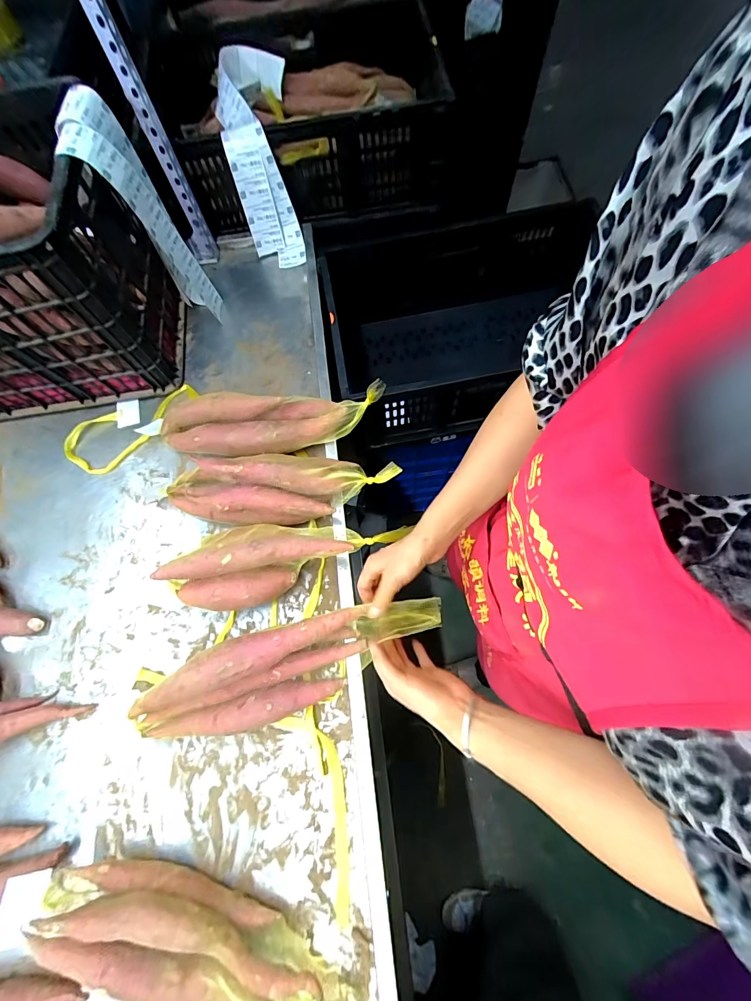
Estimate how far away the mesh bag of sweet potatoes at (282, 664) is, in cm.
51.7
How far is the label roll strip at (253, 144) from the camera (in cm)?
77.1
